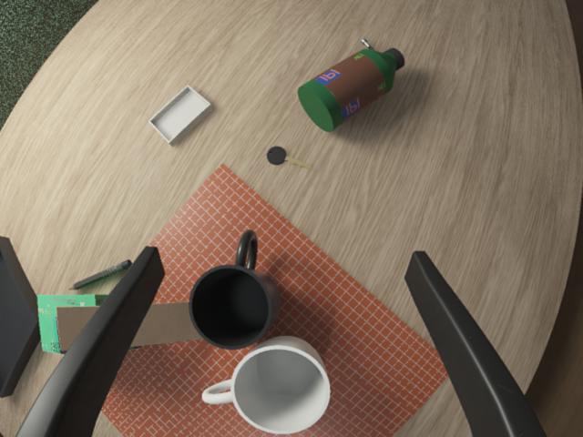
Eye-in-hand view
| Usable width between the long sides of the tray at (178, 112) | 5.1 cm |
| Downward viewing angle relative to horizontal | 77 deg |
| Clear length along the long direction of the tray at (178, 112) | 7.1 cm |
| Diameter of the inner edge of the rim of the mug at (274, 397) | 7.8 cm |
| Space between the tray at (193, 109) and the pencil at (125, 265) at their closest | 15.5 cm |
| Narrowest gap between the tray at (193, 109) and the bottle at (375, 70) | 11.5 cm |
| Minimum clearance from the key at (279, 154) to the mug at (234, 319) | 9.5 cm |
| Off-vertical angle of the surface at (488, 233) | 90 deg |
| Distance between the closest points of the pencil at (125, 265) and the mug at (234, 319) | 11.6 cm |
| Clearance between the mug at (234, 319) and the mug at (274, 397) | 0.6 cm |
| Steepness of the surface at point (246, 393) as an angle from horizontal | 88 deg |
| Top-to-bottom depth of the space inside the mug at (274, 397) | 7.7 cm |
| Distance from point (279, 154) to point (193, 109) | 14.1 cm |
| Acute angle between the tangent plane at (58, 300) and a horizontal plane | 0 deg |
